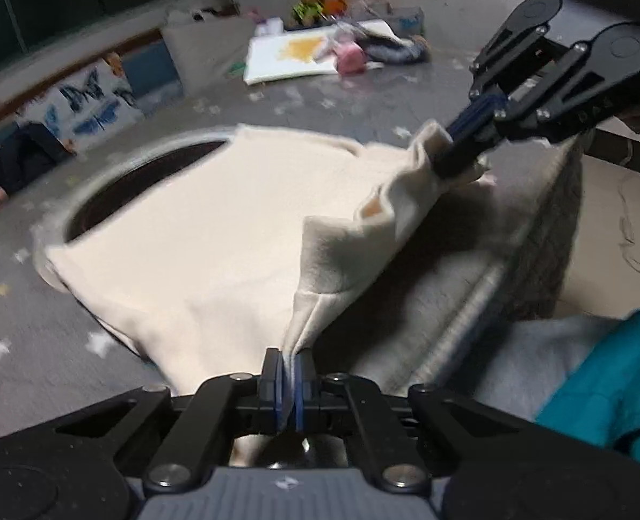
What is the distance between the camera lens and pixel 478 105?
19.4 centimetres

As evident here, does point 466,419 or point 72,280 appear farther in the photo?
point 72,280

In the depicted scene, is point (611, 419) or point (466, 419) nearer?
point (466, 419)

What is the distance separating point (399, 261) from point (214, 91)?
1.978ft

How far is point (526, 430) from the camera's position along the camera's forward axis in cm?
7.0

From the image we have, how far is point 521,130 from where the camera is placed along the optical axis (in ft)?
0.565

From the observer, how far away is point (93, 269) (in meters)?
0.300

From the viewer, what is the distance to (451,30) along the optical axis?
1587 mm

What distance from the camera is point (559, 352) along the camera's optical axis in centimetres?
26.6

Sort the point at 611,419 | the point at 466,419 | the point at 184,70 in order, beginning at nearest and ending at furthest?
the point at 466,419, the point at 611,419, the point at 184,70

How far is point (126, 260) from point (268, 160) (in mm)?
169

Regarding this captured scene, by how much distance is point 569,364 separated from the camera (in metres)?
0.253

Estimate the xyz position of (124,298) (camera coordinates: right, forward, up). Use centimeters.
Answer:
(-13.9, 26.1, -2.8)

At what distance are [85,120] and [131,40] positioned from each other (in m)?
0.816

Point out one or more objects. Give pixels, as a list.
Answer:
- teal sleeve [636,374]

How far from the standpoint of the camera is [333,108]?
1.615ft

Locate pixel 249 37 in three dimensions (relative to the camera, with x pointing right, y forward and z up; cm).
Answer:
(-37.9, 200.0, 126.2)

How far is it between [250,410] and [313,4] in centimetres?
232.0
